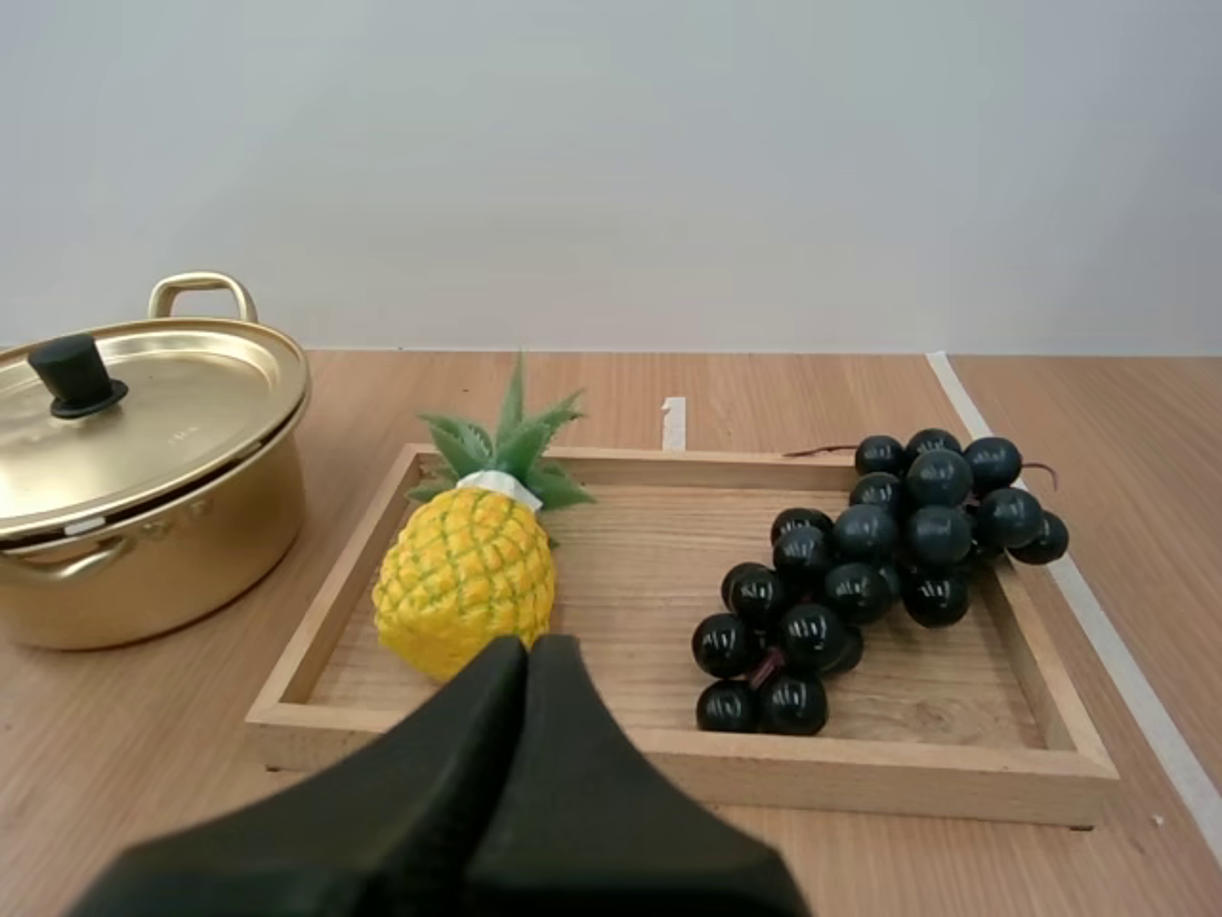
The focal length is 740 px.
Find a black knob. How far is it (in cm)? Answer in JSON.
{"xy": [69, 367], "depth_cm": 28.2}
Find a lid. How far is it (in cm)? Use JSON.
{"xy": [121, 411], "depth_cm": 29.2}
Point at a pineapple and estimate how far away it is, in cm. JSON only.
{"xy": [468, 572], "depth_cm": 22.9}
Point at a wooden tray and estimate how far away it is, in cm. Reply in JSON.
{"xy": [961, 721], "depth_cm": 24.3}
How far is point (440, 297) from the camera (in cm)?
47.9
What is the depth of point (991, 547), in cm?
26.1
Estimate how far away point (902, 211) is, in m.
0.42
